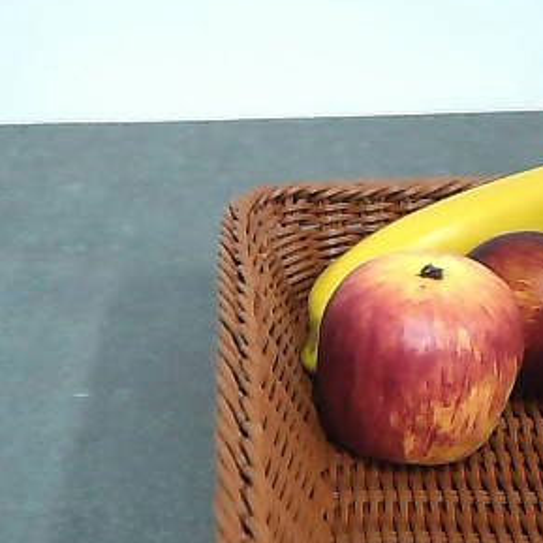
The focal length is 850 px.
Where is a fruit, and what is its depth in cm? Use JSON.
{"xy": [419, 367], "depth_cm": 27.7}
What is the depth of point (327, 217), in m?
0.423
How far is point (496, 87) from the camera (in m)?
0.726
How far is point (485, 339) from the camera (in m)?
0.278
